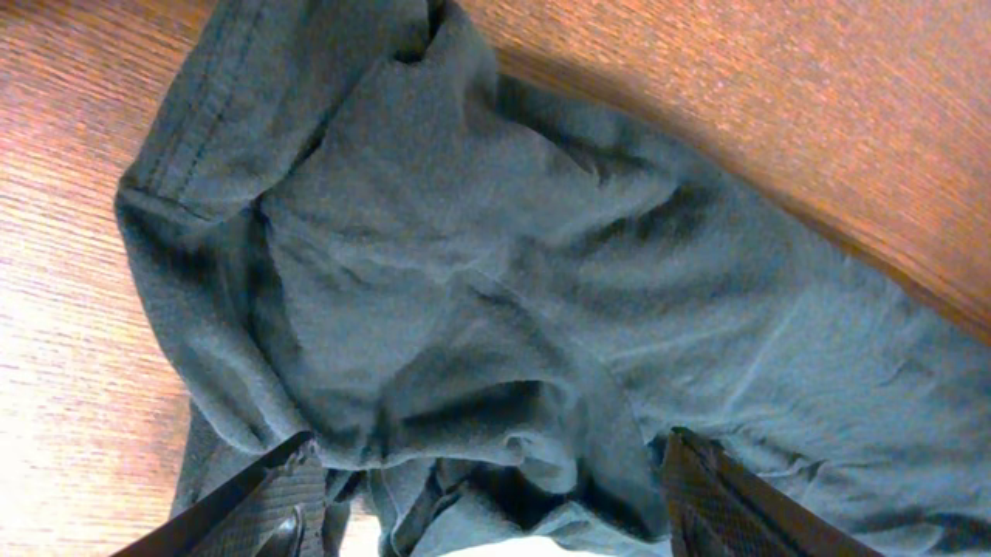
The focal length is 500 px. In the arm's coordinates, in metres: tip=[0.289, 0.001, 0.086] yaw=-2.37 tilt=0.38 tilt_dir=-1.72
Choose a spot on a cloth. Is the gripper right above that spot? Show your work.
Cloth: pixel (466, 280)
Where the gripper would land: (418, 319)
Gap right in the image ≈ 0.017 m
Gap up in the image ≈ 0.013 m
Image right, in the arm's axes = (cos(yaw), sin(yaw)) = (cos(-2.37), sin(-2.37)) = (-0.717, -0.697)
Image up, in the arm's axes = (-sin(yaw), cos(yaw)) = (0.697, -0.717)
Move = gap right × image right + gap up × image up = 0.017 × (-0.717, -0.697) + 0.013 × (0.697, -0.717) = (-0.003, -0.021) m
Target = tip + move = (0.289, 0.001) + (-0.003, -0.021) = (0.286, -0.020) m
Distance to move = √((-0.003)² + (-0.021)²) = 0.021 m
Lined up (within 0.02 m)? 0.021 ≥ 0.02, so no
